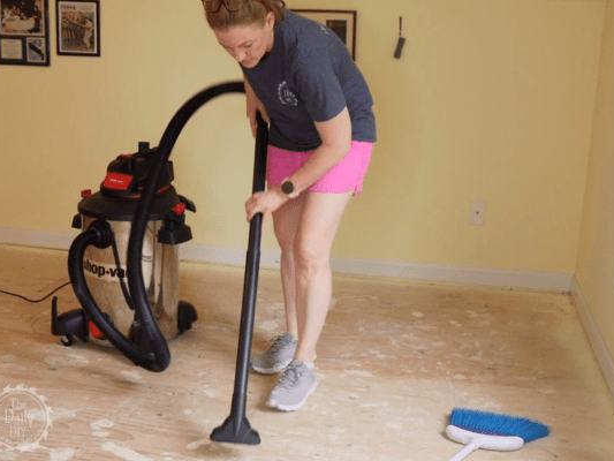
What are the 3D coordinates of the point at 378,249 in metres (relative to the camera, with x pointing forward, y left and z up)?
(3.28, -0.31, -0.08)

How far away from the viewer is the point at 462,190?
124 inches

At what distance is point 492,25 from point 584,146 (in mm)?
622

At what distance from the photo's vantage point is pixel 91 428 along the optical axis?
6.27 feet

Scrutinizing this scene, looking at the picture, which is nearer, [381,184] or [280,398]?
[280,398]

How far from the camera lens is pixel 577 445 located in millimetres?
1907

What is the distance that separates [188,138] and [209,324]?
3.22ft

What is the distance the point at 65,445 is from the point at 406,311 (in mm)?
1433

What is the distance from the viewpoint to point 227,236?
3361 mm

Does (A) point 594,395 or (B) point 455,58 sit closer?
(A) point 594,395

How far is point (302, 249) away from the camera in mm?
2026

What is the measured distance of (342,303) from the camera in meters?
2.94

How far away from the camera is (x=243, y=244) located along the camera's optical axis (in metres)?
3.33

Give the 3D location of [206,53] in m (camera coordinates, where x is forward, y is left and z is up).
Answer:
(3.21, 0.43, 0.76)

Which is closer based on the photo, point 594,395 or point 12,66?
point 594,395

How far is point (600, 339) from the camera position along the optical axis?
2460 mm

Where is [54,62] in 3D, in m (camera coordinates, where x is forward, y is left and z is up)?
(3.35, 1.12, 0.74)

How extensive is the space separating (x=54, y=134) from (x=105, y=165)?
0.91 feet

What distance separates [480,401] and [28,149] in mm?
2387

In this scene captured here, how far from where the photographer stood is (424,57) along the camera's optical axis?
10.0ft

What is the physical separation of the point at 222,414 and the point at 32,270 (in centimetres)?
153
